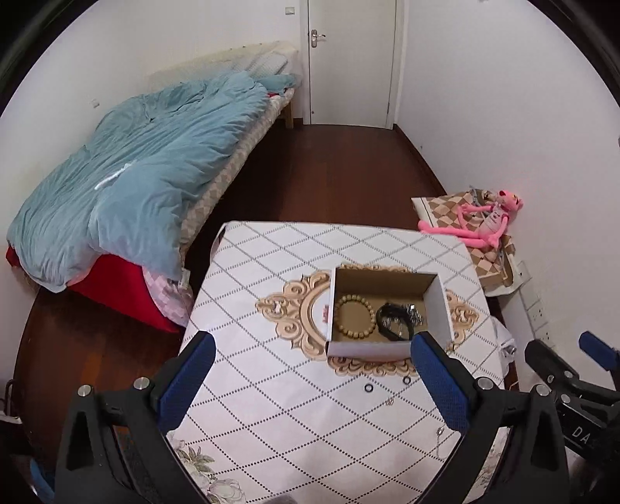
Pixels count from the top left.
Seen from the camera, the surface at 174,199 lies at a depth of 462 mm.
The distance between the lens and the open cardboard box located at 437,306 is 342 mm.
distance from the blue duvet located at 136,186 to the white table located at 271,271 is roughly 370 mm
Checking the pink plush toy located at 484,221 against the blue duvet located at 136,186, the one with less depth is the blue duvet.
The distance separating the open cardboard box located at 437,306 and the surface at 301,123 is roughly 2409 mm.
